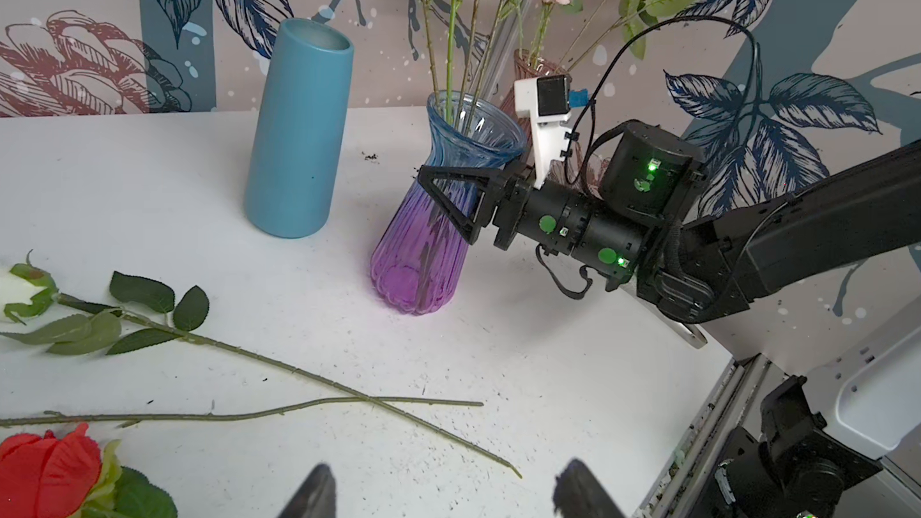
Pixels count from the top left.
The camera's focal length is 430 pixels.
[request] Suppose the lens is sharp at the distance of the plain blue vase. Is the red rose at (x=42, y=474) blurry from being in front of the focus or behind the focus?
[reply] In front of the focus.
[request] If the image were rotated a full 360 degrees, which side would the plain blue vase be on, left or right?
[reply] Left.
[request] In a Cartesian frame with y pointing up over the image, would subtracting the y of the red rose at (x=42, y=474) from the y of the plain blue vase give a positive or negative number?
[reply] Positive.
[request] A vertical line sweeps across the photo from left to right. Which does it reach last, the red rose at (x=42, y=474) or the plain blue vase?
[reply] The plain blue vase.
[request] Would taping a card over the right half of the image leave the red rose at (x=42, y=474) mostly uncovered?
[reply] Yes.
